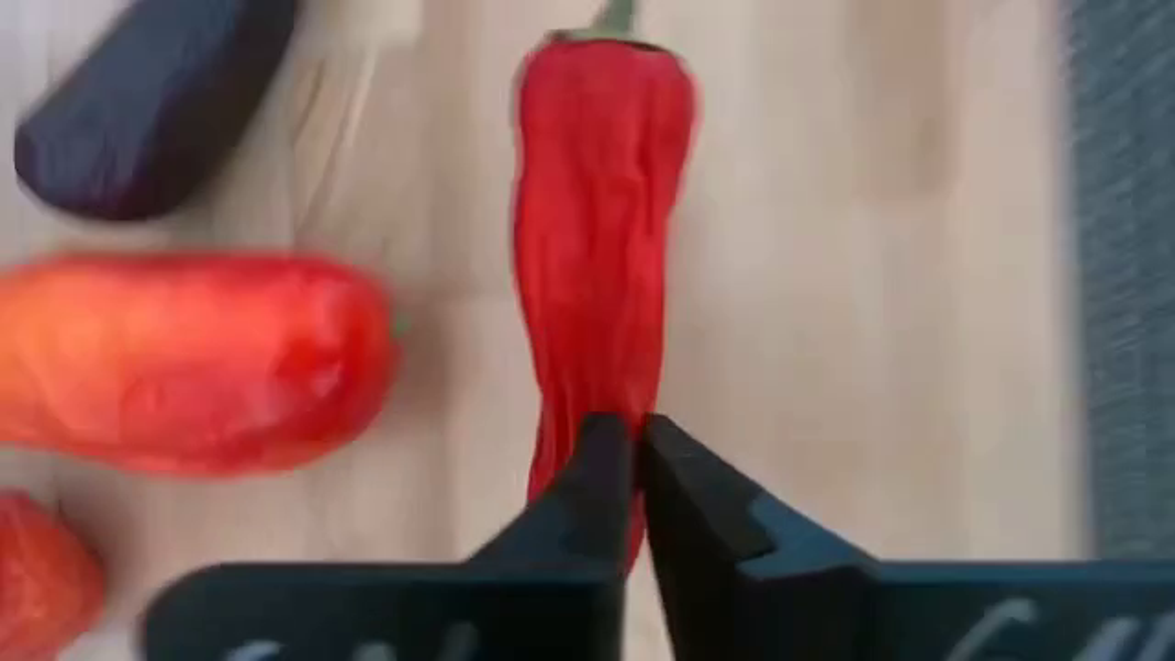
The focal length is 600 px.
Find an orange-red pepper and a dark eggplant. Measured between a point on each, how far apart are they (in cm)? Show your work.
Orange-red pepper: pixel (197, 366), depth ≈ 13.0 cm
Dark eggplant: pixel (129, 136), depth ≈ 15.7 cm
Gap in the image plane ≈ 7.0 cm
Depth gap = 15.7 − 13.0 = 2.7 cm
Distance = √(gap in the image plane² + depth gap²) = √(7.0² + 2.7²) = 7.5 cm
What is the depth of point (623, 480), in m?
0.077
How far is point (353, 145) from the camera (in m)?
0.179
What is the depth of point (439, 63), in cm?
17.3
